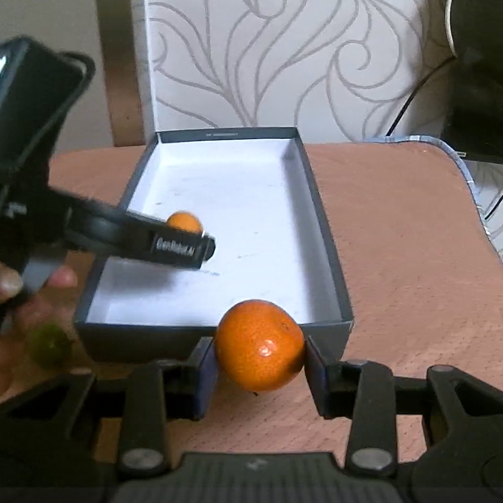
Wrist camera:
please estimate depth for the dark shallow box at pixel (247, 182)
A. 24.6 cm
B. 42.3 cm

B

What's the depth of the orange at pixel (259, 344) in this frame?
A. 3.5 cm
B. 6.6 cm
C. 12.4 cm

C

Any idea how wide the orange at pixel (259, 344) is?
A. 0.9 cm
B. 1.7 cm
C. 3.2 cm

C

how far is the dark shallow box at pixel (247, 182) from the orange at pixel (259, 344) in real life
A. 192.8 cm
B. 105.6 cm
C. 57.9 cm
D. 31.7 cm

D

